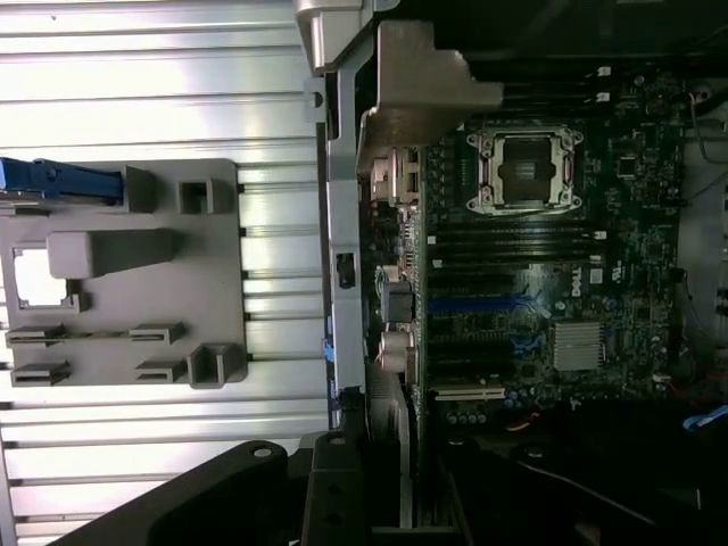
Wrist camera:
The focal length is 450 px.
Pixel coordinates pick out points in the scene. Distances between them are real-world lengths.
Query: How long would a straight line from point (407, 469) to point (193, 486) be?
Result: About 55 mm.
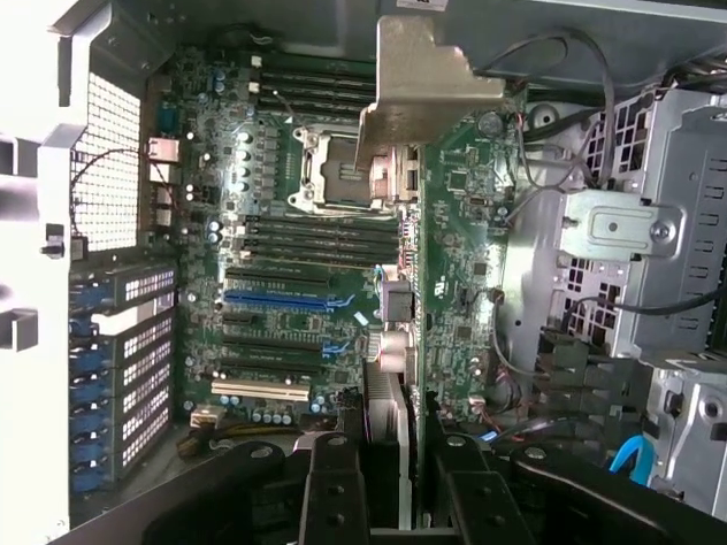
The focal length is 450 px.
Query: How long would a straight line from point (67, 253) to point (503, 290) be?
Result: About 340 mm.
